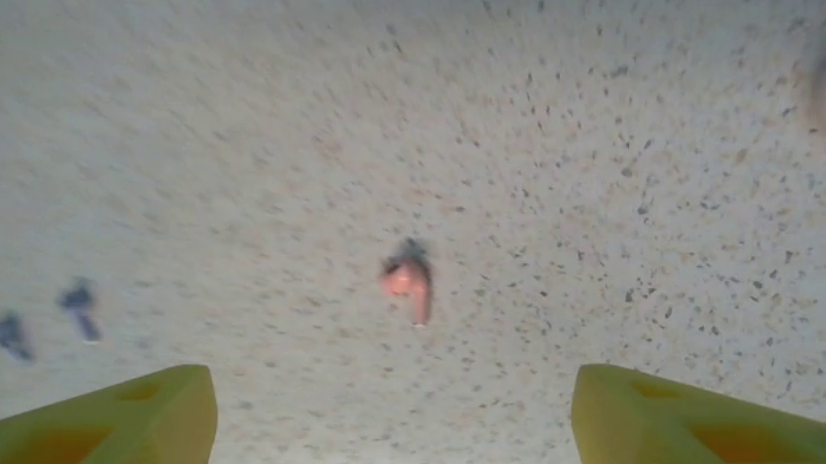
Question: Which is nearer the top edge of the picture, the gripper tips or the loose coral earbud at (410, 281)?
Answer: the loose coral earbud at (410, 281)

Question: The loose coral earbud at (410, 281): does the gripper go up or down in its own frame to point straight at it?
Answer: down

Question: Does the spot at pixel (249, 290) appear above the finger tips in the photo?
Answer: yes

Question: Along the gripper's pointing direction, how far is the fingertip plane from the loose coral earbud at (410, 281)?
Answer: 13.5 centimetres

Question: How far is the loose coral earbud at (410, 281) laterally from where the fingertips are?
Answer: right: 1.0 centimetres

